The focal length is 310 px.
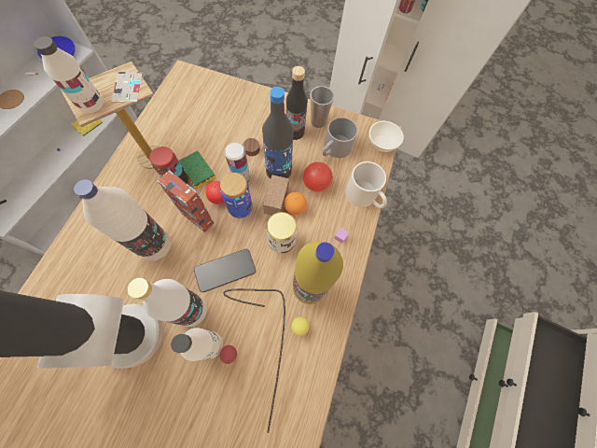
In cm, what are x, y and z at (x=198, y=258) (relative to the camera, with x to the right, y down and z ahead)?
(-26.1, 8.9, 80.4)

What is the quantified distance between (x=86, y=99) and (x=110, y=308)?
418mm

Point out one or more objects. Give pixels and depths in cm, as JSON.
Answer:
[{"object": "bowl", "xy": [385, 136], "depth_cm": 97.5}, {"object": "bottle", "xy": [169, 301], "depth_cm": 55.0}, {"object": "box", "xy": [276, 195], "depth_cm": 81.8}, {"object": "sponge", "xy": [197, 169], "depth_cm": 87.5}]

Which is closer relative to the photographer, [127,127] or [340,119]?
[127,127]

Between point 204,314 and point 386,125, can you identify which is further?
point 386,125

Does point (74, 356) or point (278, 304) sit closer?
point (74, 356)

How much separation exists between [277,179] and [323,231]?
0.187 m

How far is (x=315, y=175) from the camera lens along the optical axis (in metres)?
0.829

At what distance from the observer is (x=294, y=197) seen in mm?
820

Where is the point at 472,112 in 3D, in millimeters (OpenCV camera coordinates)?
(1154, -739, 2049)

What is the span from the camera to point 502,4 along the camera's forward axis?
1077mm

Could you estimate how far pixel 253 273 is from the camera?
31.06 inches

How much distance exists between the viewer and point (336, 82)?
1.643 meters

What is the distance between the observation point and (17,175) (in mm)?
1375

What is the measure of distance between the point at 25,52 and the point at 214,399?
1470mm

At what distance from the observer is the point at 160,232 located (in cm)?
74.8

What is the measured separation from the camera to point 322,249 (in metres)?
0.503

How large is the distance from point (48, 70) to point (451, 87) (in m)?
1.478
